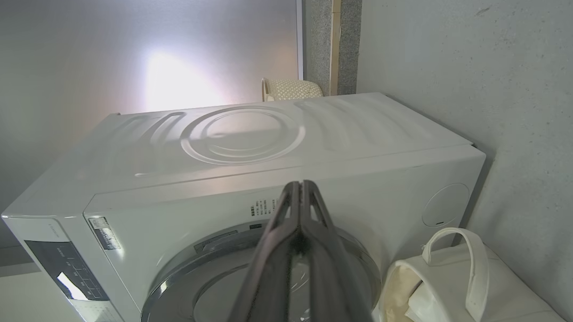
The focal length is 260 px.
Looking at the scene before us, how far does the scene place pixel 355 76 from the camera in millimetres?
1065

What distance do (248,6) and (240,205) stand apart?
3.424 ft

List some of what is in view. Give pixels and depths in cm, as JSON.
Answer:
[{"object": "frosted panel", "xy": [121, 40], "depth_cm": 109.2}]

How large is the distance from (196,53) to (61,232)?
98.7 cm

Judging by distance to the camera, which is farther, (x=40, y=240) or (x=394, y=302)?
(x=394, y=302)

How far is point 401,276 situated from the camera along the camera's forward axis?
57.6cm

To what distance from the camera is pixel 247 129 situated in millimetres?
590

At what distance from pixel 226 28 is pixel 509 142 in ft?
3.709

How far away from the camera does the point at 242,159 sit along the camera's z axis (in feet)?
1.587

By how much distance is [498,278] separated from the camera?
451 mm

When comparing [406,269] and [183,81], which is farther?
[183,81]

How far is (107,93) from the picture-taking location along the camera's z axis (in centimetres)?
117.5

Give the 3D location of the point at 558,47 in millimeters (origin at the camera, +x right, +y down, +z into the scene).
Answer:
(426, -178, 365)

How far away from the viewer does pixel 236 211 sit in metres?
0.437

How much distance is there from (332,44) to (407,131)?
0.570 m

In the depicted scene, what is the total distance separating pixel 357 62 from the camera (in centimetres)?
103.4

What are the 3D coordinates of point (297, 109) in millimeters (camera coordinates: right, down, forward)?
(27, -139, 702)

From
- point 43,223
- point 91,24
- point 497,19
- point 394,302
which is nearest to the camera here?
point 43,223
